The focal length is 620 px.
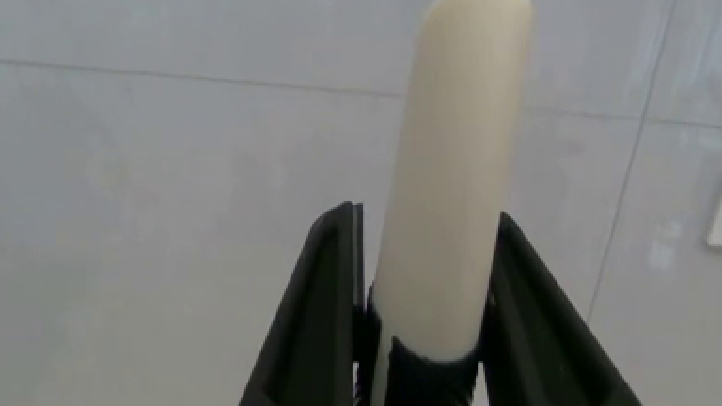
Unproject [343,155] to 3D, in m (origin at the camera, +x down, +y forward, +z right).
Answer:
(-0.040, 0.545, -0.017)

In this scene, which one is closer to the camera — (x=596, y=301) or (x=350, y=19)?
(x=350, y=19)

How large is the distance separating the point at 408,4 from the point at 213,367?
0.377 m

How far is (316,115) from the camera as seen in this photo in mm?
531

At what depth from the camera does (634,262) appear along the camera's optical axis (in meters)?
0.618

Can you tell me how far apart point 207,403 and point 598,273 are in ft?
1.367

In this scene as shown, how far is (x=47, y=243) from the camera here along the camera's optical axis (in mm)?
534

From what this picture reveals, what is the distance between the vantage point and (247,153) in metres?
0.533

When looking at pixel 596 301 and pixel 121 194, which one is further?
pixel 596 301

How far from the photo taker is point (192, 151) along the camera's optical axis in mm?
527

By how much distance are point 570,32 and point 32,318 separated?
538 mm

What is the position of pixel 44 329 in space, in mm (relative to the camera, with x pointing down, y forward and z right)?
(117, 555, -291)

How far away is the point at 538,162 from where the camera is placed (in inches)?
22.46

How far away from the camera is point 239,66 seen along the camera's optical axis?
1.676 ft

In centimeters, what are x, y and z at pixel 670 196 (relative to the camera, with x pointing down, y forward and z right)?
(-0.5, 60.0, 30.3)

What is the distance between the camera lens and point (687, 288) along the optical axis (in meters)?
0.638

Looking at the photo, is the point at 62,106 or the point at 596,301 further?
the point at 596,301

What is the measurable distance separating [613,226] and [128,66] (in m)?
0.463

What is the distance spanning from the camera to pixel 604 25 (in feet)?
1.761

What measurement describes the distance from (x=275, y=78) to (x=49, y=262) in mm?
256

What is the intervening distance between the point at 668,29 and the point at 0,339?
0.656m
